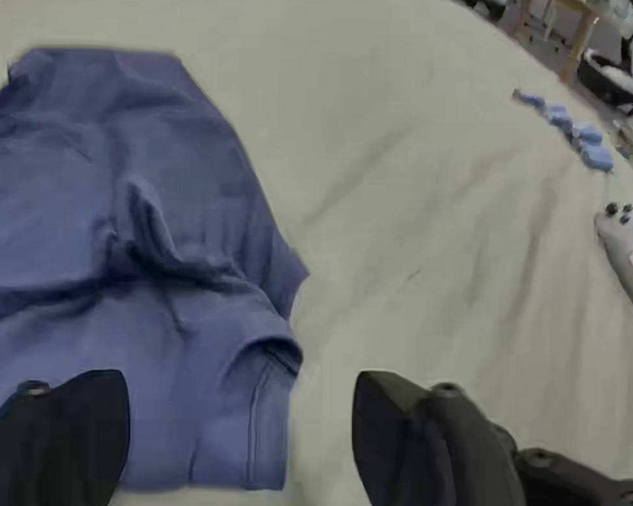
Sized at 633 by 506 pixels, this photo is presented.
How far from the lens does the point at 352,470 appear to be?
0.520 ft

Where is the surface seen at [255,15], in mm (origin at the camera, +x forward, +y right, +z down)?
(450, -75, -343)

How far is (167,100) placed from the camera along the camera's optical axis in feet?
0.844

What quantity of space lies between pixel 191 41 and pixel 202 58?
0.166 ft

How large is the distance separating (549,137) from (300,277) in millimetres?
408

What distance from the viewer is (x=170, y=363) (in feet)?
0.524

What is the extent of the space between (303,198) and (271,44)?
0.257 meters

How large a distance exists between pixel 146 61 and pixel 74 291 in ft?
0.723

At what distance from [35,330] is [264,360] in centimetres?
12.2

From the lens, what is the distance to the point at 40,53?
0.720 ft

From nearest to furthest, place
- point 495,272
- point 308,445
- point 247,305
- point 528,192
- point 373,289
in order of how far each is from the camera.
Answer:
point 308,445
point 247,305
point 373,289
point 495,272
point 528,192

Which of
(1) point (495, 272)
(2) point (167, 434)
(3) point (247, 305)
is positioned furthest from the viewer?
(1) point (495, 272)

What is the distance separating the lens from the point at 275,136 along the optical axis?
0.932 ft

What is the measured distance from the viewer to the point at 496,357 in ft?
0.685

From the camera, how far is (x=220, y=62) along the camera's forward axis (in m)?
0.346

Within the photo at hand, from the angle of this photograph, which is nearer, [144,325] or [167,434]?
[167,434]

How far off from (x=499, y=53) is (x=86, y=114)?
688 millimetres

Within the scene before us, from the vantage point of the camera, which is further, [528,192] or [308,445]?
[528,192]

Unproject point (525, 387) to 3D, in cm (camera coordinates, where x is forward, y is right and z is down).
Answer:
(20.1, 13.3, 8.5)

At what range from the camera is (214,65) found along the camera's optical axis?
0.339m

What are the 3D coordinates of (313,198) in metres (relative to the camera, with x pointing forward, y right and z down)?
(0.253, -0.002, -0.038)

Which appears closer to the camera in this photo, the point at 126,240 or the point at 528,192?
the point at 126,240

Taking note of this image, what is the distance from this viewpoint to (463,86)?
0.426 meters
